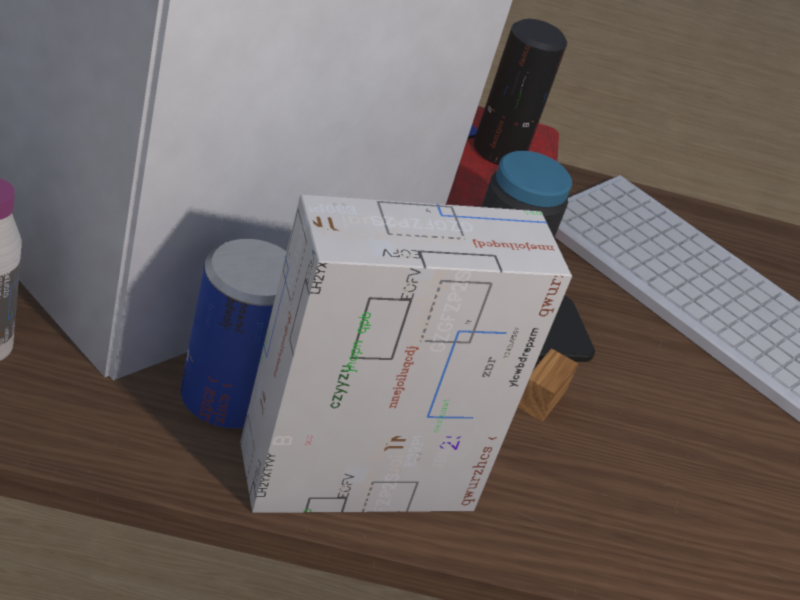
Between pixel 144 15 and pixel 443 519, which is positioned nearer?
pixel 144 15

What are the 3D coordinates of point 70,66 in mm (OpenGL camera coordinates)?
(-208, 147, -836)

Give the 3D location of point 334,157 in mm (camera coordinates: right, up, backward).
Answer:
(-46, 101, -940)

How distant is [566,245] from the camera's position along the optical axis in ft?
3.893

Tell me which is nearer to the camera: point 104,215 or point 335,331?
point 335,331

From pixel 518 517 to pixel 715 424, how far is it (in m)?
0.218

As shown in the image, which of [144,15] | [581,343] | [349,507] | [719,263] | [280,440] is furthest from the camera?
[719,263]

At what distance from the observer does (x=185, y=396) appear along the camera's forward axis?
2.999 ft

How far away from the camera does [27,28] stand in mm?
862

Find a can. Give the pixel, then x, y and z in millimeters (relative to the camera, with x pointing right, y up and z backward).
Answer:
(520, 89), at (110, 192, -1212)

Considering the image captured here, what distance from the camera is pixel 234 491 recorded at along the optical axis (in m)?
0.875

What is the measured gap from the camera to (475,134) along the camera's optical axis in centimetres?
129.4

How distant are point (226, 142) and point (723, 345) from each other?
0.481 m

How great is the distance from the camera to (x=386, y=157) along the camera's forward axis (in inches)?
38.76

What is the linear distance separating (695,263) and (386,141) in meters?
0.360

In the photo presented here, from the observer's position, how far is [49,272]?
3.085 feet

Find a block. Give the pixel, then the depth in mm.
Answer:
(547, 384), 989 mm

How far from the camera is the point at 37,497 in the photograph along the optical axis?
85.8 centimetres
